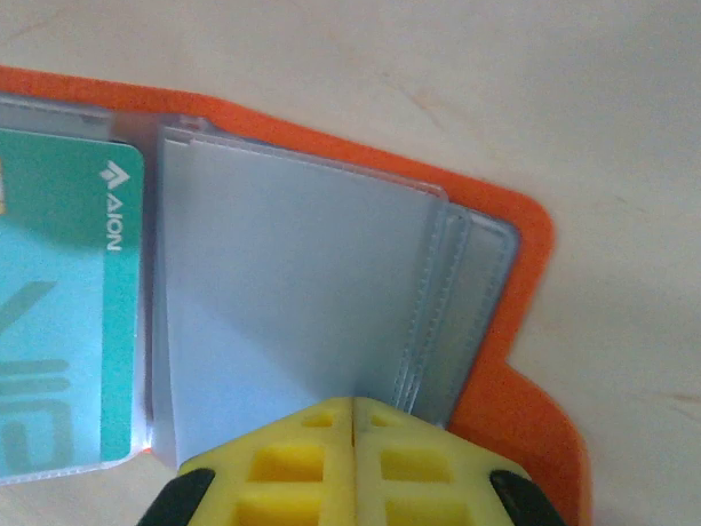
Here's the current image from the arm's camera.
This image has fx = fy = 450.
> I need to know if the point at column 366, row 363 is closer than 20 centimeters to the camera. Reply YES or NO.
YES
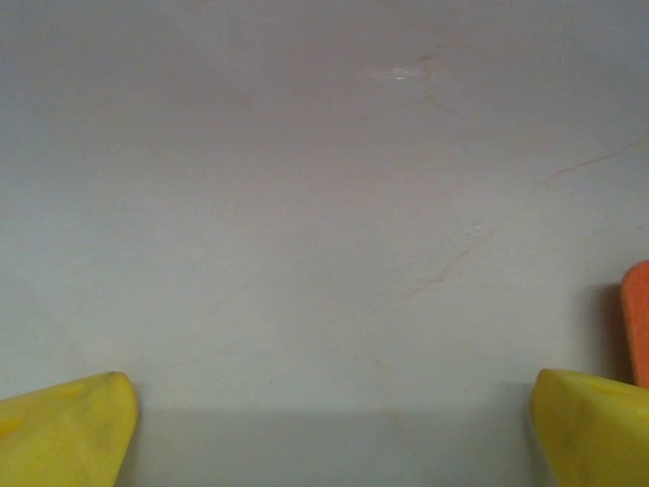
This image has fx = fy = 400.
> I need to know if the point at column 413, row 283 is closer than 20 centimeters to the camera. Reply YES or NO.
YES
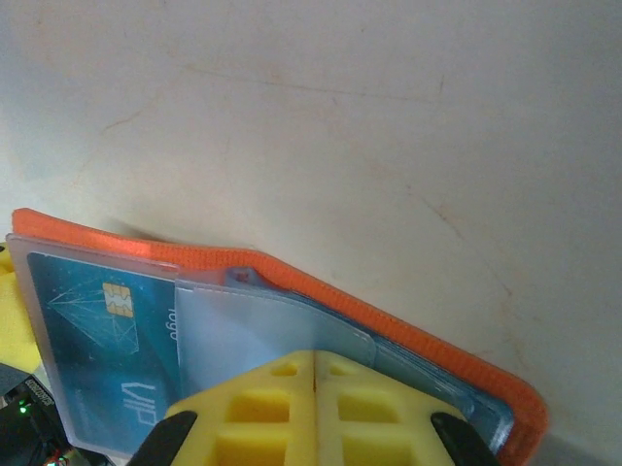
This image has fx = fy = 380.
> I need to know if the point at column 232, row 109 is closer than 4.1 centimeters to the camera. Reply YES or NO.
NO
